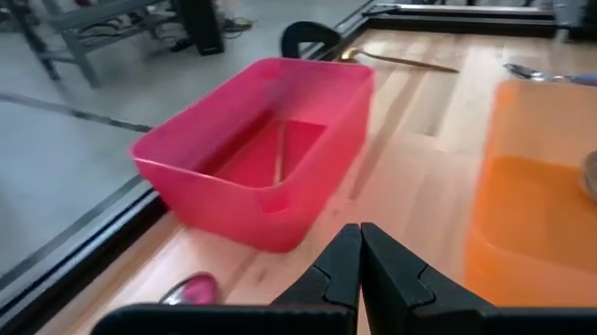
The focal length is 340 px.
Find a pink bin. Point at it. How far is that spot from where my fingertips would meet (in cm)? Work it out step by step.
Where the fingertips would meet: at (363, 239), depth ≈ 11.0 cm
Pink bin: at (243, 162), depth ≈ 31.2 cm
Ahead = object depth − fingertip depth = 31.2 − 11.0 = 20.2 cm
Right of the fingertips ≈ -9.2 cm
Down from the fingertips ≈ -3.7 cm
Total distance = √(ahead² + right² + down²) = √(20.2² + (-9.2)² + (-3.7)²) = 22.5 cm
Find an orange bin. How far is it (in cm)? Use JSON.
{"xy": [541, 142], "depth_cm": 27.8}
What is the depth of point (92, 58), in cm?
334.8
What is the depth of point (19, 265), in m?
1.381
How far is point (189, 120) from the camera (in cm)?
26.6
